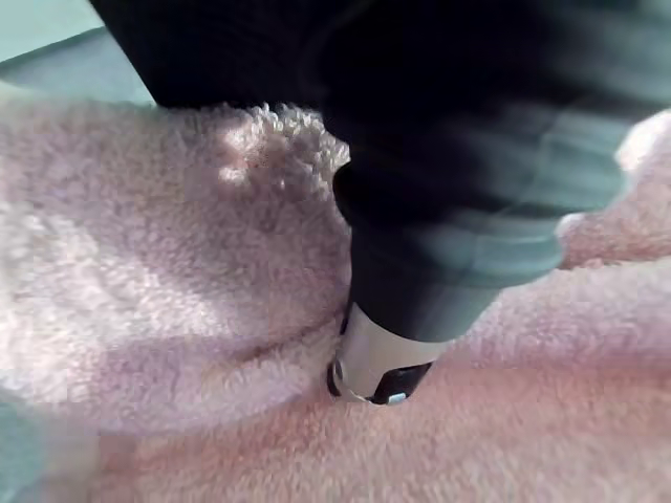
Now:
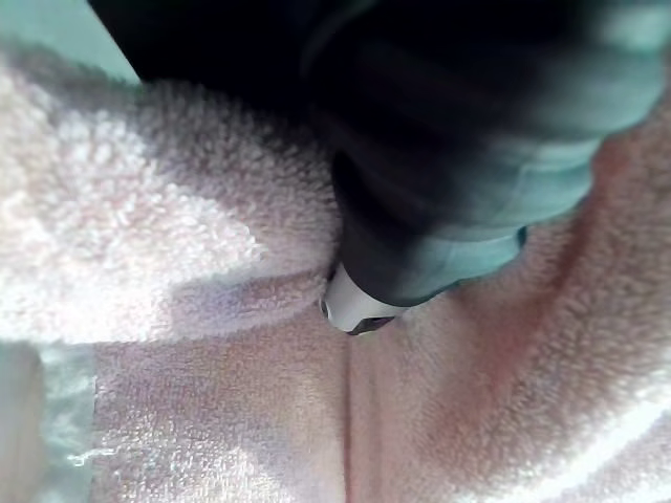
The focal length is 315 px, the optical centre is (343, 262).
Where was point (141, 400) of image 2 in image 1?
out of view
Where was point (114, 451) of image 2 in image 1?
out of view
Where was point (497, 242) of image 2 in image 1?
moved
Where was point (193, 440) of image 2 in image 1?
out of view
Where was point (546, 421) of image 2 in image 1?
out of view
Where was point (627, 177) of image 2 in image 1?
out of view
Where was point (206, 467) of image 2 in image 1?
out of view
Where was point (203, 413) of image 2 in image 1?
out of view
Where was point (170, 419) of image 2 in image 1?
out of view
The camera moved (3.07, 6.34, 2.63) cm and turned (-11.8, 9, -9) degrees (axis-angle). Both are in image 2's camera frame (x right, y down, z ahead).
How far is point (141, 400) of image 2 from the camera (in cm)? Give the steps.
In image 1: out of view, so can't triangulate
Estimated depth ≈ 10.6 cm
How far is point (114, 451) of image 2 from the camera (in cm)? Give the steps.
In image 1: out of view, so can't triangulate
Estimated depth ≈ 10.5 cm
